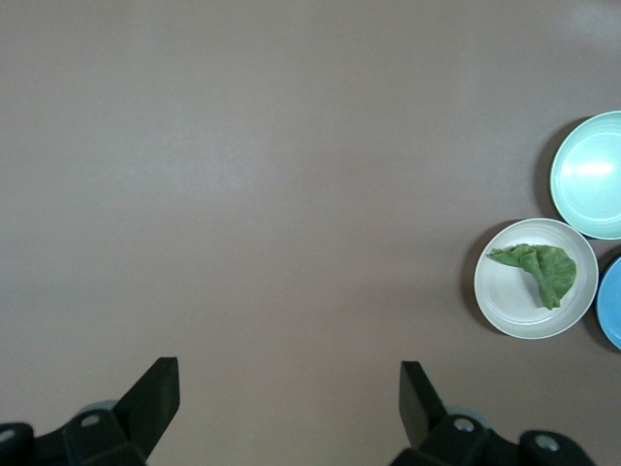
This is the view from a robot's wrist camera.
Query: Is the pixel column number of the leaf lower than that of the image's centre column?
Result: no
Query: For someone facing the lens head-on, which arm, left or right, would have to reach across their body to touch the plate at pixel (506, 290)?
Result: right
Query: Suppose two copies of the leaf slid sideways at the same speed in opposite directions. Which way, right or left, is the one that exits the photo last going?
Result: left
